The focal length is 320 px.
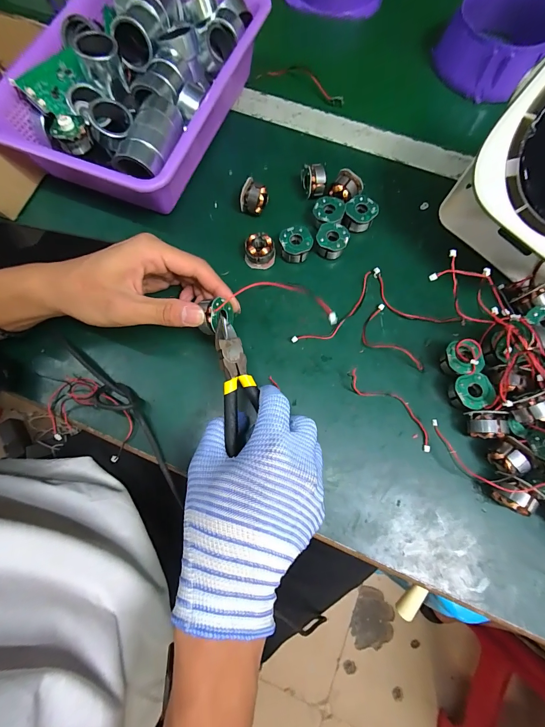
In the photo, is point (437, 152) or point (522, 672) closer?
point (437, 152)

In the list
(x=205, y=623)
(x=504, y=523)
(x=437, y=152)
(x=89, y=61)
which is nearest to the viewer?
(x=205, y=623)

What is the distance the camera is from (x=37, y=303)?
253 millimetres

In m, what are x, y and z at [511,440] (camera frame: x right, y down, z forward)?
(0.191, 0.062, 0.254)

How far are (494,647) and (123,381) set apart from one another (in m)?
1.040

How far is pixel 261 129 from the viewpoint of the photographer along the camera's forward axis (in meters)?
0.381

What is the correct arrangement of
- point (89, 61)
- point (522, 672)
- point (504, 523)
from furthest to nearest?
1. point (522, 672)
2. point (89, 61)
3. point (504, 523)

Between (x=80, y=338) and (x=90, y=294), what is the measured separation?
0.077 m

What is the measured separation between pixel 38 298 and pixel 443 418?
35.5 centimetres

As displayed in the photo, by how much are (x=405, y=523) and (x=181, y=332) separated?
25.9 centimetres

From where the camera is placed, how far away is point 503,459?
0.251 metres

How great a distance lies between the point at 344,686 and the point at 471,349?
1.081 meters

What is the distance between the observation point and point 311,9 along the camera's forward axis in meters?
0.437

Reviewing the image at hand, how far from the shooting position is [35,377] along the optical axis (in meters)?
0.291

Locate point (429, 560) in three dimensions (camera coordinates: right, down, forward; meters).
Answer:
(0.124, 0.156, 0.250)

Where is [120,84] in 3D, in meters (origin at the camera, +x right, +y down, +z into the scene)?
(-0.152, -0.279, 0.319)

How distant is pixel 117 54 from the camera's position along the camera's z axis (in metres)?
0.303

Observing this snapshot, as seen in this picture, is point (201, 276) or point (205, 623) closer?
point (205, 623)

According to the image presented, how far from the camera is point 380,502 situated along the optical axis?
0.872 feet

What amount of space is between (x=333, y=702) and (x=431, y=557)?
99.0 cm

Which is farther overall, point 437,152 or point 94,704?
point 437,152

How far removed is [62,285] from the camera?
24.7 cm

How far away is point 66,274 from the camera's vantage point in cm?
24.8
